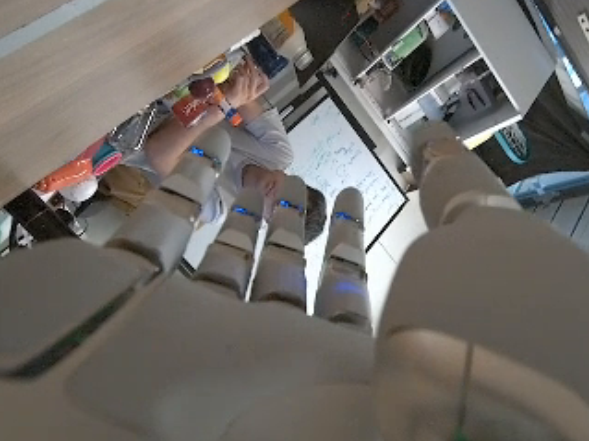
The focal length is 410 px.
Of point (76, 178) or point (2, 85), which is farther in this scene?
point (76, 178)

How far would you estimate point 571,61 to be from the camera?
2.08m

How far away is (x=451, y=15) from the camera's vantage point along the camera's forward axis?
2.00 m

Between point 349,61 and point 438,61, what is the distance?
57.1 cm

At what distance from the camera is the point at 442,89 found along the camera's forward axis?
223.5cm

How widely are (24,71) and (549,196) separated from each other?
301.0cm

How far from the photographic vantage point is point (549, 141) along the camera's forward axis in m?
2.16

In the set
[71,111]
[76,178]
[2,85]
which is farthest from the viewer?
[76,178]

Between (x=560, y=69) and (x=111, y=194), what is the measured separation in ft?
7.75

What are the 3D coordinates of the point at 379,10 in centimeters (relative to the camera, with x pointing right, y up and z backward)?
(51.0, 114.5, -231.9)

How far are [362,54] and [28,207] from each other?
2364 millimetres

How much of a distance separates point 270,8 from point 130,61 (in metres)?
0.24

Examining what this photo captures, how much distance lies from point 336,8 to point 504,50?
1489 millimetres

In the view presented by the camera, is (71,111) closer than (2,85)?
No

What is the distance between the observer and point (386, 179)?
240.7cm

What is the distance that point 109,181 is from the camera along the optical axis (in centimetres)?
171.8

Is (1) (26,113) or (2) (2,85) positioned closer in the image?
(2) (2,85)

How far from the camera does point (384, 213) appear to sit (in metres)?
2.38

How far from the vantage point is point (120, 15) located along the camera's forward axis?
335mm

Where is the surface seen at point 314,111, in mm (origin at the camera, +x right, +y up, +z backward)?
(132, 570, -2305)

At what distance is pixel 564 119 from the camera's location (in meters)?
2.12

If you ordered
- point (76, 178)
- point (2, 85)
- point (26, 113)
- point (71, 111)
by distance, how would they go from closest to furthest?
point (2, 85) → point (26, 113) → point (71, 111) → point (76, 178)

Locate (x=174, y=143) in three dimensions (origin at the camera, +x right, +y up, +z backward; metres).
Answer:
(-0.302, 0.190, -1.143)
